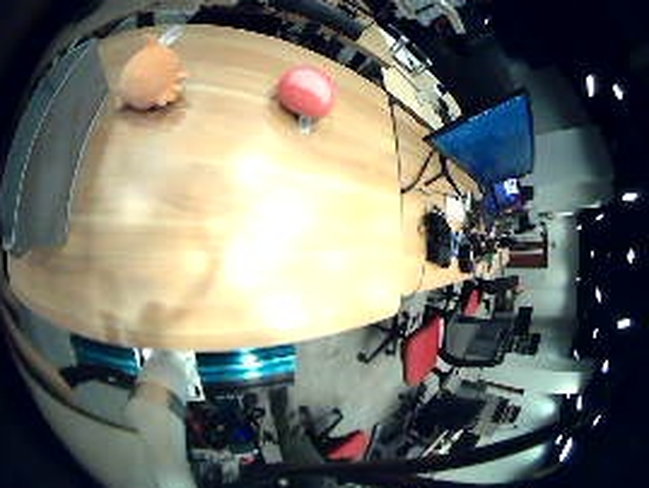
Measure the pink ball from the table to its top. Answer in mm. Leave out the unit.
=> 92
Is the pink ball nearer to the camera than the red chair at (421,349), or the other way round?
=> pink ball
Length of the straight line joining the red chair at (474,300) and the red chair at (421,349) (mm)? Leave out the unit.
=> 1202
